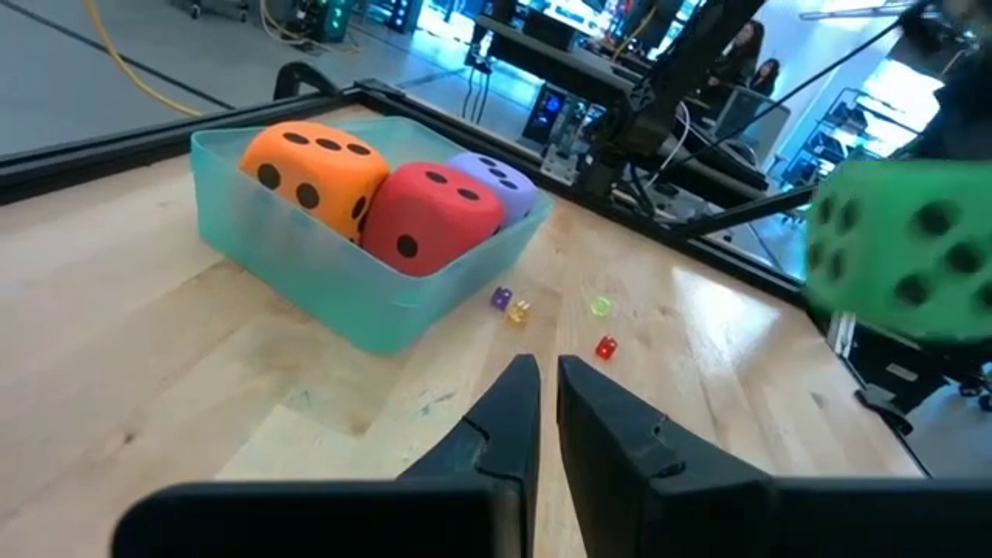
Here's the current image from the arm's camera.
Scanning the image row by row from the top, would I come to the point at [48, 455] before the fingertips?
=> no
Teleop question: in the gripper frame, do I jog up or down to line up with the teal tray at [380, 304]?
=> down
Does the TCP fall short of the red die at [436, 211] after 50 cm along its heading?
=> no
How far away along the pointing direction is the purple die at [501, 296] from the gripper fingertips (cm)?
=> about 29.0 cm
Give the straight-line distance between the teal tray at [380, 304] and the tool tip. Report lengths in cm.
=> about 20.3 cm
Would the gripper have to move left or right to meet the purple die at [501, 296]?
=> left
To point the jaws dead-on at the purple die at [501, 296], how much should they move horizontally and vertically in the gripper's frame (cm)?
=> 1.0 cm to the left, then 9.5 cm down
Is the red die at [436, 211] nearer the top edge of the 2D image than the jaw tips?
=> yes
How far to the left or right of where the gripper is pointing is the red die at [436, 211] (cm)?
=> 5.4 cm to the left
